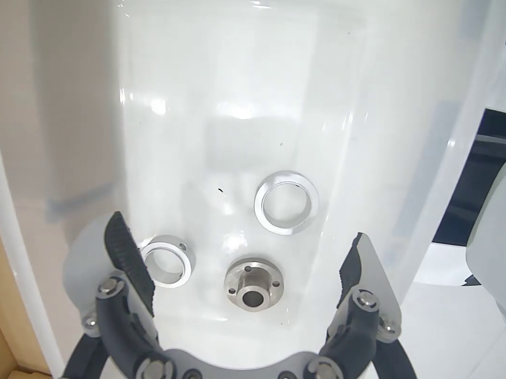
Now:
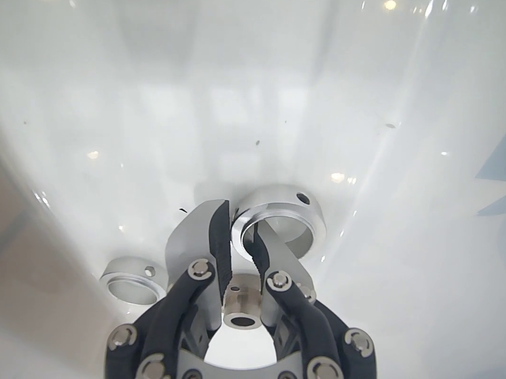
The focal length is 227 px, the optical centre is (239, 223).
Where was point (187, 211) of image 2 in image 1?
[223, 191]
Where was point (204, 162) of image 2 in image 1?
[243, 156]
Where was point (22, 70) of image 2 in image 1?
[155, 93]
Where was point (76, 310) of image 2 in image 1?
hidden
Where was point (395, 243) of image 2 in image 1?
[371, 229]
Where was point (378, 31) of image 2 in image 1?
[338, 90]
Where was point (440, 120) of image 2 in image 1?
[379, 136]
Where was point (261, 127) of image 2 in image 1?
[279, 135]
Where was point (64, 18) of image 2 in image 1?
[189, 72]
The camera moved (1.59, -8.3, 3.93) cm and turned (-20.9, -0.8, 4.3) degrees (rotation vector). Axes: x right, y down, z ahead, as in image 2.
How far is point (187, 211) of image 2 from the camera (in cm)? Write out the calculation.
In image 1: (223, 191)
Lens distortion: small
With the camera's turn undone = (223, 191) rotated by (20.9, 0.8, -4.3) degrees = (218, 99)
Parallax in y = 99 - 211 = -112 px
Pixels from centre = 99 - 223 = -124 px
Depth = (focal length × move down - pixels from centre × move ahead) / parallax = (227 × (-8.3) - (-124) × 3.93) / (-112) = (-1884.1 - (-487.32)) / (-112) = -1396.78 / (-112) = 12.5 cm
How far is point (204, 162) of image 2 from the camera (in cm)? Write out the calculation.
In image 1: (243, 156)
Lens distortion: small
With the camera's turn undone = (243, 156) rotated by (20.9, 0.8, -4.3) degrees = (238, 50)
Parallax in y = 50 - 162 = -112 px
Pixels from centre = 50 - 223 = -173 px
Depth = (focal length × move down - pixels from centre × move ahead) / parallax = (227 × (-8.3) - (-173) × 3.93) / (-112) = (-1884.1 - (-679.89)) / (-112) = -1204.21 / (-112) = 10.8 cm
